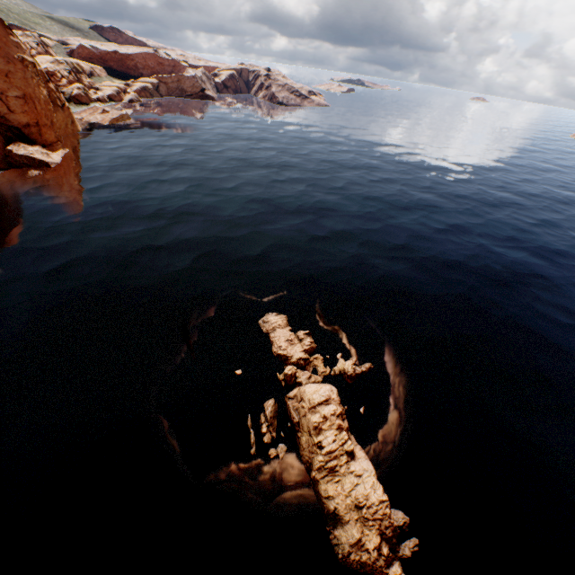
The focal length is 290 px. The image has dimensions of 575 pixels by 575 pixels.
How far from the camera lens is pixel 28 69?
1882 inches

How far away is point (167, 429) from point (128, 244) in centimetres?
2203

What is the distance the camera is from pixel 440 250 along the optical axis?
38406 millimetres

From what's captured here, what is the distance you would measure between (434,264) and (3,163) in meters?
63.2

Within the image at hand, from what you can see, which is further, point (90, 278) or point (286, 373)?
point (90, 278)

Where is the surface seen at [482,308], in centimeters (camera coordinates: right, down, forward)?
(2027, 219, 2983)

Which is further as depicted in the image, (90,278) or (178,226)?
(178,226)

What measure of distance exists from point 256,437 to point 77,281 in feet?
71.4

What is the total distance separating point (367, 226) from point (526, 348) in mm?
23273

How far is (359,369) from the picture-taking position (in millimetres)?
21734

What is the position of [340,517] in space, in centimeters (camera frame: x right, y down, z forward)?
(262, 1145, 1434)

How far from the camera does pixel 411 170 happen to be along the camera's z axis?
66.4 metres

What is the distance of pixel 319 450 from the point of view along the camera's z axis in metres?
15.9

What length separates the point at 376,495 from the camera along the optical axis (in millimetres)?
14672

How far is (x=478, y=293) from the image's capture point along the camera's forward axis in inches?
1253

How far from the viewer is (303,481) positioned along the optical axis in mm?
16141

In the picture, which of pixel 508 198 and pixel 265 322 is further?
pixel 508 198

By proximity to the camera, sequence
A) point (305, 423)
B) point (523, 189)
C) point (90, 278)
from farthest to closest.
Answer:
point (523, 189) → point (90, 278) → point (305, 423)

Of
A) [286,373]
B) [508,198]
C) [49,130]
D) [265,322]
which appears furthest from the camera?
[508,198]

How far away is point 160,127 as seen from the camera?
236 ft

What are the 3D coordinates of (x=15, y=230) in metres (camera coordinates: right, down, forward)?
(-29.82, -6.26, 31.55)

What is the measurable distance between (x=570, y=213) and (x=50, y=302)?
82.2 meters

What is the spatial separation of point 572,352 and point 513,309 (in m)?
5.87
